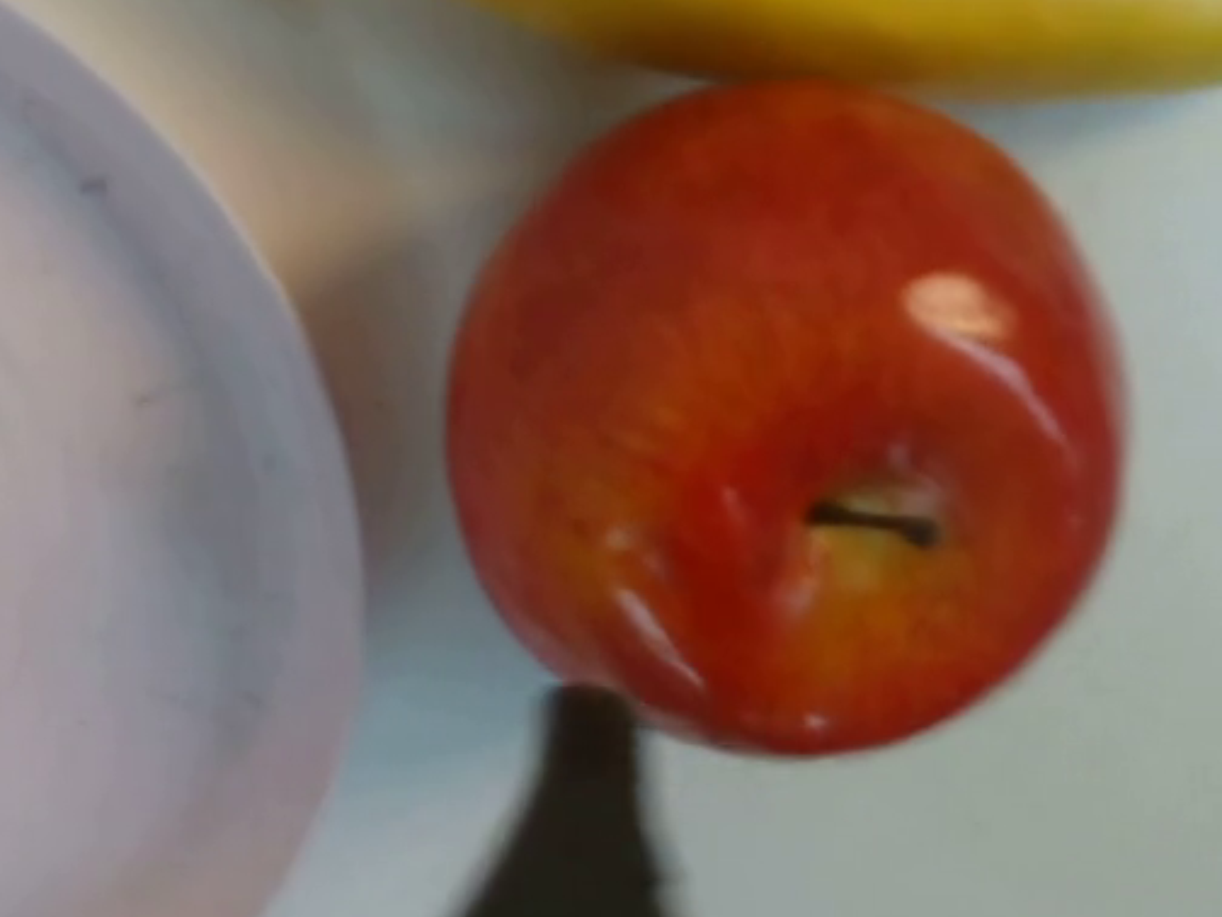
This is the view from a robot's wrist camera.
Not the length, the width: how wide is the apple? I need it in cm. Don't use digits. Seven centimetres.
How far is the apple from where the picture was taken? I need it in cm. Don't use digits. Fifteen centimetres.
